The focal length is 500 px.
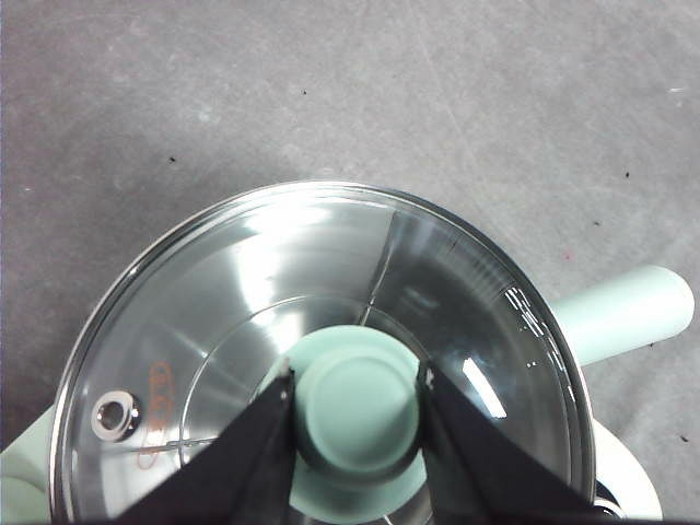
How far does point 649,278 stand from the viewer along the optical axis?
0.212 meters

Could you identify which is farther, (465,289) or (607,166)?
(607,166)

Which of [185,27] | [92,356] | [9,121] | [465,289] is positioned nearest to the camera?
[92,356]

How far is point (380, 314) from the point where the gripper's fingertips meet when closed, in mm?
62

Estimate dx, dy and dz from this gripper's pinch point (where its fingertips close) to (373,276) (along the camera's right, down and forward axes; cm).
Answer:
(0.5, -2.5, 5.9)

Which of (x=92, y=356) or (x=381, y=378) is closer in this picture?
(x=381, y=378)

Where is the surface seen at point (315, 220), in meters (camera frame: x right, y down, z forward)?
(-0.015, -0.015, 0.173)

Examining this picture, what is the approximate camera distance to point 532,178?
0.360 metres

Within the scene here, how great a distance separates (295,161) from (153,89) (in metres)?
0.108

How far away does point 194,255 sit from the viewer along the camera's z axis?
6.40 inches

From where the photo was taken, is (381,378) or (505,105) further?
(505,105)

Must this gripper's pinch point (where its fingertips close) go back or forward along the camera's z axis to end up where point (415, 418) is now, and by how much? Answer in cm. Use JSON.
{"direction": "back", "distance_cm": 1.7}

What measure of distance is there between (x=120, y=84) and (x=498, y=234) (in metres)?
0.274

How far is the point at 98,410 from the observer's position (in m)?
0.145

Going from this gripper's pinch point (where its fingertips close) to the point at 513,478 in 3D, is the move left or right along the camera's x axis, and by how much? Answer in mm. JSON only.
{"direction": "right", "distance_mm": 22}

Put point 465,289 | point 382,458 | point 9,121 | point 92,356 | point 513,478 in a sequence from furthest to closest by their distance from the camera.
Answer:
point 9,121, point 465,289, point 92,356, point 382,458, point 513,478

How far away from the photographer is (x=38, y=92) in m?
0.325

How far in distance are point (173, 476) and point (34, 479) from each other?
0.546 ft

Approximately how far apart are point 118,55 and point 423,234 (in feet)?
0.929

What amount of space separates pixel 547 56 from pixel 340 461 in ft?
1.296

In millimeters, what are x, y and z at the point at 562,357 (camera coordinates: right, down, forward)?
(67, 31, 163)

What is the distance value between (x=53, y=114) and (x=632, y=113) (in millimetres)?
420

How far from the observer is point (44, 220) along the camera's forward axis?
29.8cm

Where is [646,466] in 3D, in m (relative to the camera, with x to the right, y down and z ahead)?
(0.175, 0.124, 0.303)

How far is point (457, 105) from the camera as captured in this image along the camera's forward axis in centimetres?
37.2

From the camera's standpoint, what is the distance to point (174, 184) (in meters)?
0.317

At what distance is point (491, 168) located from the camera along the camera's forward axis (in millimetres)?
357
